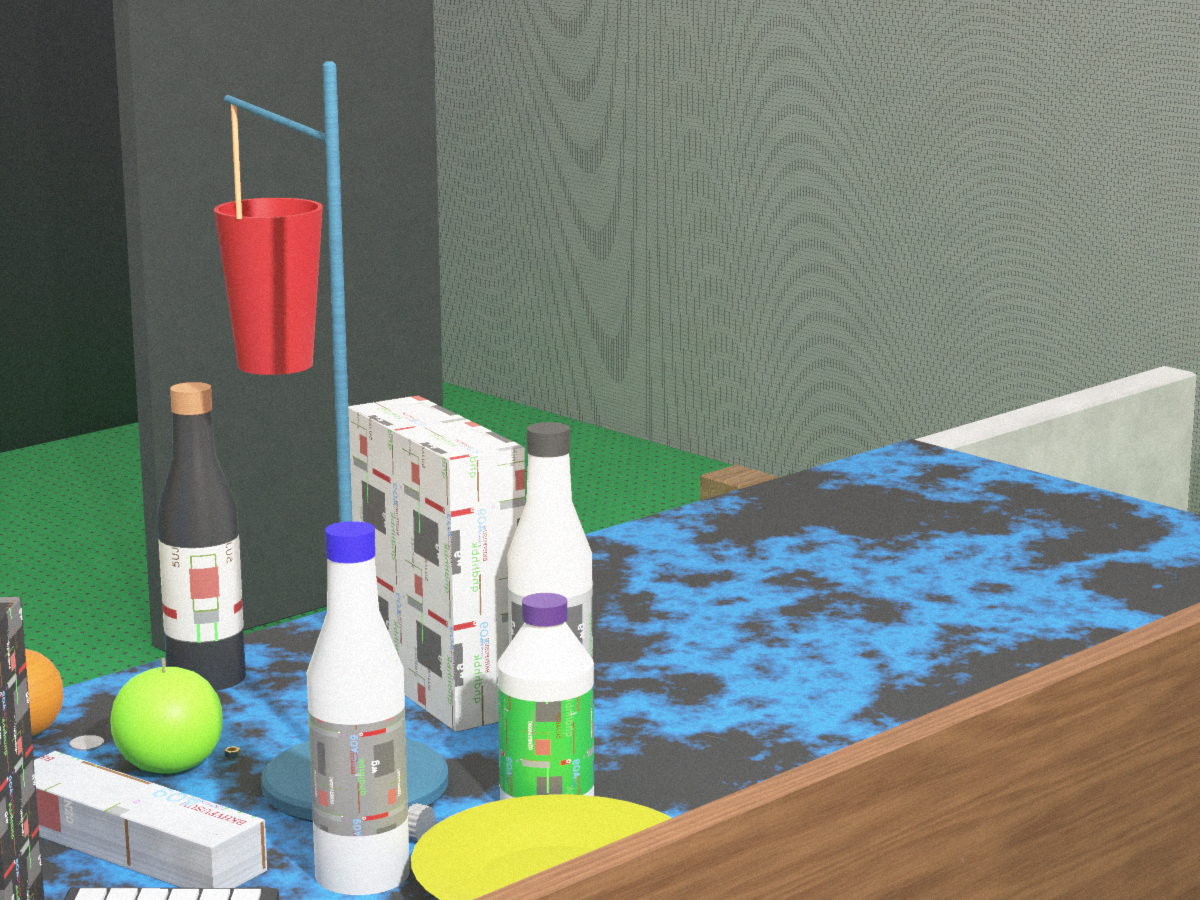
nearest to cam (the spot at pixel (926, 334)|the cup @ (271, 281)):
the cup @ (271, 281)
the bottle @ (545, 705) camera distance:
159 cm
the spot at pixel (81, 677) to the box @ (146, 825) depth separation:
258 cm
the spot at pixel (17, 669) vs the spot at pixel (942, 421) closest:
the spot at pixel (17, 669)
